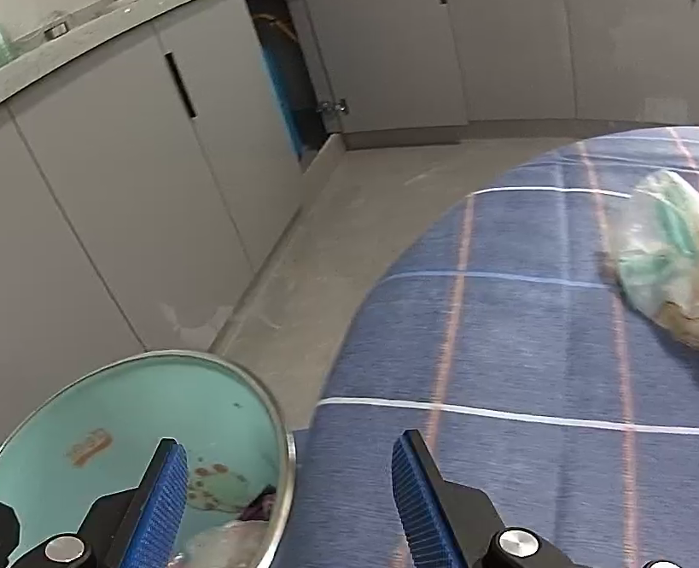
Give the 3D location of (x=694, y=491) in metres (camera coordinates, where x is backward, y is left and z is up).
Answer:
(-0.171, -0.145, -0.080)

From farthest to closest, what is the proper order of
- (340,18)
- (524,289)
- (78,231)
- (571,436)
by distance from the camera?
(340,18) → (78,231) → (524,289) → (571,436)

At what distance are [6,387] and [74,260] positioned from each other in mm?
230

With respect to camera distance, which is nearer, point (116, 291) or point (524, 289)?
point (524, 289)

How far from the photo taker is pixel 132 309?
0.882 metres

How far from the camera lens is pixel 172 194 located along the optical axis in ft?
3.214

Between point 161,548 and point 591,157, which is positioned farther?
point 591,157

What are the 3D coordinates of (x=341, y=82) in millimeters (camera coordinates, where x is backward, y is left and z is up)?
(-1733, 13, 695)

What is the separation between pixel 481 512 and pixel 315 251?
1.378 metres

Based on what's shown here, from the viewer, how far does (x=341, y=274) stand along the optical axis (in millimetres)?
1349

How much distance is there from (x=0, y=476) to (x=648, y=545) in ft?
1.198

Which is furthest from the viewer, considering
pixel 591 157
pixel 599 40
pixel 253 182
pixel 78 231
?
pixel 599 40

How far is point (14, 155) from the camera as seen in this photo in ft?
2.047

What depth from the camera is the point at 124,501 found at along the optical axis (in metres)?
0.088

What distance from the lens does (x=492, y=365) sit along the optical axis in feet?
0.796

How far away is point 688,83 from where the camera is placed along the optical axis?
1.364 metres

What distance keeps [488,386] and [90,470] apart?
0.289 meters

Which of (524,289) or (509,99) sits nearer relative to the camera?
(524,289)

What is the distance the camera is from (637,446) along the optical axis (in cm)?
19.5

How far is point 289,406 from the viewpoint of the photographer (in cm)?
104.9

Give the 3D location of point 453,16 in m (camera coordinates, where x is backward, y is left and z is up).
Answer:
(-1.487, -0.346, 0.835)

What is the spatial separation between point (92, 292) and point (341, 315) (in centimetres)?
60.2

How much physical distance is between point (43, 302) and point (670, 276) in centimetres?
76.6
